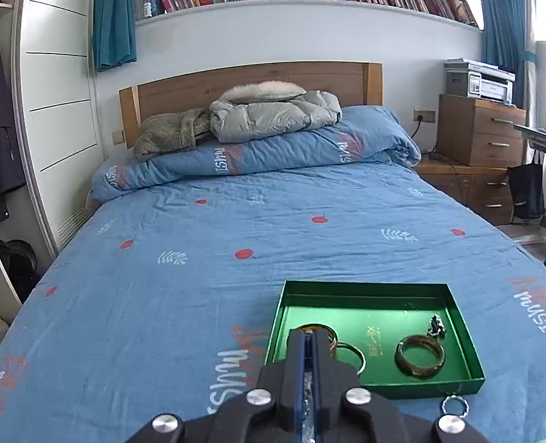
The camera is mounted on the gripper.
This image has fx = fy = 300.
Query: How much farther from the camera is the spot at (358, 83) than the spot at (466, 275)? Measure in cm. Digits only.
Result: 109.6
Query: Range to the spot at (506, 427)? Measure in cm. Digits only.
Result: 22.9
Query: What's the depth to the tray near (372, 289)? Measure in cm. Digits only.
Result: 50.4
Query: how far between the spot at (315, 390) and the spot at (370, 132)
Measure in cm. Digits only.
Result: 141.2
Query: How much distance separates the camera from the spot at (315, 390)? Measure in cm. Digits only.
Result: 7.9
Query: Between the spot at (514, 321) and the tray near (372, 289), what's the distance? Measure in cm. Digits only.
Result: 28.3
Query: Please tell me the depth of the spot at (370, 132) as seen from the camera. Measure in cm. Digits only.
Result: 133.4
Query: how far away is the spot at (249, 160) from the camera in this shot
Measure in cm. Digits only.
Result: 128.9
